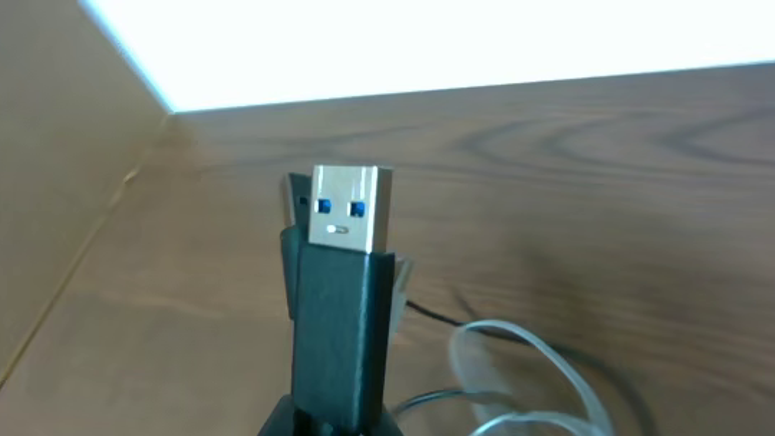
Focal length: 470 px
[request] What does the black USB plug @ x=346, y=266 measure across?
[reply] 0.7 inches
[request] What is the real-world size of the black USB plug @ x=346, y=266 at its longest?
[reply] 1.8 inches
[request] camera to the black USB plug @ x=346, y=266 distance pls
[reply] 3.3 inches
